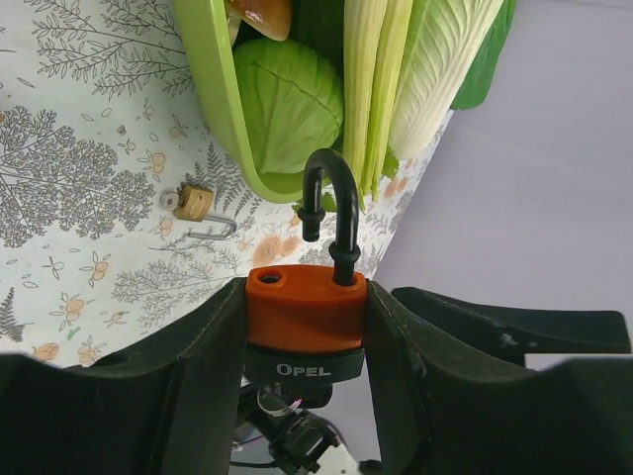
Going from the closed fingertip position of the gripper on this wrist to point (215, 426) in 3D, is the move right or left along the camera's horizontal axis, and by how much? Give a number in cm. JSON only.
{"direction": "left", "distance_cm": 2.2}

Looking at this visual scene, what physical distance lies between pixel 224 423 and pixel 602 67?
2.517ft

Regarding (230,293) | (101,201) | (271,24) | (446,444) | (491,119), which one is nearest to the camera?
(446,444)

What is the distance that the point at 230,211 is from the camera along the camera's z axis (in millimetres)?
382

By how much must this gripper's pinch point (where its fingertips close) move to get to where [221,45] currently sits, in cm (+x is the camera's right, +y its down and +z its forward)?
(-4.4, -11.9, 4.9)

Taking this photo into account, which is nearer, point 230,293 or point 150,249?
point 230,293

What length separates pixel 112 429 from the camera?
5.2 cm

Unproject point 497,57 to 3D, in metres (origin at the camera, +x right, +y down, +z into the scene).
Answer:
(0.174, -0.169, 0.354)

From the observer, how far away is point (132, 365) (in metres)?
0.068

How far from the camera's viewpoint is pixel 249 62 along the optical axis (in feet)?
0.814

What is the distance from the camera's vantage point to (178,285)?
1.234ft

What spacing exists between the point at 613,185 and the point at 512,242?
0.551 feet

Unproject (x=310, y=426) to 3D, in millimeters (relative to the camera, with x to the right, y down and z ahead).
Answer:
(2, 281, 588)

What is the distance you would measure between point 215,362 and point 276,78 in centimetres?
20.1

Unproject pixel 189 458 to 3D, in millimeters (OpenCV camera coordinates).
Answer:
(-24, 43, 76)

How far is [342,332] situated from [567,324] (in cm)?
14.8

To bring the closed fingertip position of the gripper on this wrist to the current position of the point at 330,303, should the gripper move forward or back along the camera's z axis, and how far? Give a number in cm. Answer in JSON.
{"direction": "back", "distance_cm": 2.4}

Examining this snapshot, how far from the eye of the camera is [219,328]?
98 millimetres

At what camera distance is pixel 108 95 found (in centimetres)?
24.5

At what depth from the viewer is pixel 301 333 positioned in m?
0.129

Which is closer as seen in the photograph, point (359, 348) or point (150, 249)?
point (359, 348)

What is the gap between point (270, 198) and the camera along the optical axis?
29.2 cm

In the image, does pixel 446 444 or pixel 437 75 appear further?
pixel 437 75

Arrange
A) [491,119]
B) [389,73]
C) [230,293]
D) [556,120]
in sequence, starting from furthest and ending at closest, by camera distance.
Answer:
[491,119], [556,120], [389,73], [230,293]

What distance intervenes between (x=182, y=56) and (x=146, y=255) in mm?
162

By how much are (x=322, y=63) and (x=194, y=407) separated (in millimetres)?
235

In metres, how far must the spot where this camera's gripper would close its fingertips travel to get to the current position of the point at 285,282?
0.017
